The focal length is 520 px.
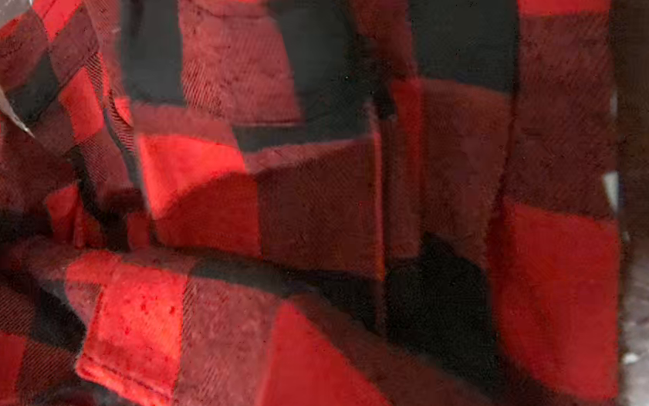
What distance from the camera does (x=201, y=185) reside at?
155 mm

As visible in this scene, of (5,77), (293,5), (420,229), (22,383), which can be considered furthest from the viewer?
(5,77)

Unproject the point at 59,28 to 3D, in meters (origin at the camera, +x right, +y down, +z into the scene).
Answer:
(-0.112, -0.068, 0.197)

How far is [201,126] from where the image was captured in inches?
5.70

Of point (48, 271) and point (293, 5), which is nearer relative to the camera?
point (293, 5)

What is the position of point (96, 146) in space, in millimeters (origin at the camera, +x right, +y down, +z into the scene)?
(-94, -21, 199)

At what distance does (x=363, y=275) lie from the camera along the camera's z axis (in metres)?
0.144

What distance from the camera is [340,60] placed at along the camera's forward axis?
12.3 centimetres

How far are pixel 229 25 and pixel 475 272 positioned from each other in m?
0.081

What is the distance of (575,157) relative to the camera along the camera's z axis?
0.116 m

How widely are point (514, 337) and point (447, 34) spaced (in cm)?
6.8

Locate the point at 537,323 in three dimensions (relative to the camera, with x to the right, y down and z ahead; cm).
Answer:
(4.5, 2.4, 13.3)

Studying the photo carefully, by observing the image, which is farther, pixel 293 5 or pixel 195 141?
pixel 195 141

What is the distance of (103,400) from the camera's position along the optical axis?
0.186m

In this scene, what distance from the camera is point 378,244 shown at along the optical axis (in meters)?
0.141

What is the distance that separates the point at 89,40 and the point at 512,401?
0.577 ft

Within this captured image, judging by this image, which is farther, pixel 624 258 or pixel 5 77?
pixel 5 77

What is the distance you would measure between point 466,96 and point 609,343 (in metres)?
0.055

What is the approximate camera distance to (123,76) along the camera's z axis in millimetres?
155

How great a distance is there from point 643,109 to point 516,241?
35mm

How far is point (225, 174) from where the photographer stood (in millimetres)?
149

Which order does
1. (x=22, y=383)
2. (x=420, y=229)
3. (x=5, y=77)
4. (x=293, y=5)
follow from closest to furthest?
(x=293, y=5) → (x=420, y=229) → (x=22, y=383) → (x=5, y=77)

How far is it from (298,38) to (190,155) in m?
0.052
